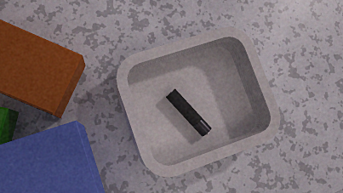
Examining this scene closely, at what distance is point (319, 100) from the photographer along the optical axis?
279 millimetres

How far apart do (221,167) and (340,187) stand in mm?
108

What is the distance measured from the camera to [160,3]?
0.263m

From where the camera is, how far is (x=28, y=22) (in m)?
0.236

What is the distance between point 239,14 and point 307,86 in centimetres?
9.0

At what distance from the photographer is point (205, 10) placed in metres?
0.270

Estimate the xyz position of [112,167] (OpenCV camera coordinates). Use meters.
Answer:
(-0.047, 0.057, 0.233)

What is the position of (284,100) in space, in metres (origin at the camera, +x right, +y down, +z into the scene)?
(0.100, 0.003, 0.272)

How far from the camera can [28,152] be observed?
6.57 inches

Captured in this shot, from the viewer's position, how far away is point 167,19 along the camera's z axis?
0.262 m

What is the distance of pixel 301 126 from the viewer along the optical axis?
0.272 meters

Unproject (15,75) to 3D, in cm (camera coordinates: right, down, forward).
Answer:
(-10.8, -1.4, 19.7)

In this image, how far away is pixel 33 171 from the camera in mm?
166

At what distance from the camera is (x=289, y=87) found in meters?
0.275
